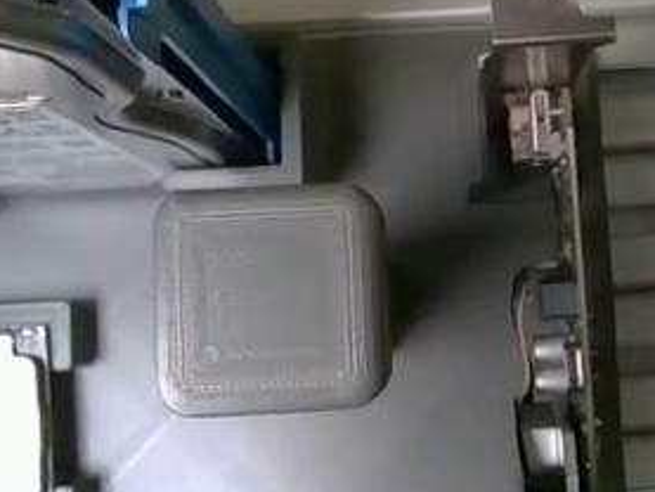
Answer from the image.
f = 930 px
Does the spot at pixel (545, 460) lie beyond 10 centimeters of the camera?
Yes.
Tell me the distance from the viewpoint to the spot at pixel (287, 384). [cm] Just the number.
11.8
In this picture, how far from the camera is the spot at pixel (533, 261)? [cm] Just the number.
25.3
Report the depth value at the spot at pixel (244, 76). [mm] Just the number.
207
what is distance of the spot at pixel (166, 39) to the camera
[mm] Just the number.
155
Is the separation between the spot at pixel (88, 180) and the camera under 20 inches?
Yes.
